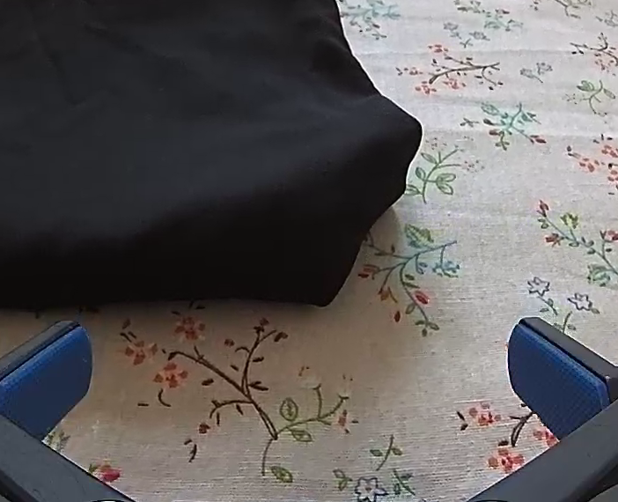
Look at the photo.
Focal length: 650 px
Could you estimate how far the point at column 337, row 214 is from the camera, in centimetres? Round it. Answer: I'd say 21 cm.
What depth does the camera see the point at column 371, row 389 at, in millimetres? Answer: Depth: 206 mm.
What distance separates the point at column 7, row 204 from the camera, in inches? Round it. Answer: That's 8 in.
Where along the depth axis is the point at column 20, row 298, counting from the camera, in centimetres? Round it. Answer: The point at column 20, row 298 sits about 21 cm away.
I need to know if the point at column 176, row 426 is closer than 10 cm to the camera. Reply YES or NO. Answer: NO
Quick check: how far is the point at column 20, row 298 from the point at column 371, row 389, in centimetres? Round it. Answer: 12 cm or so.
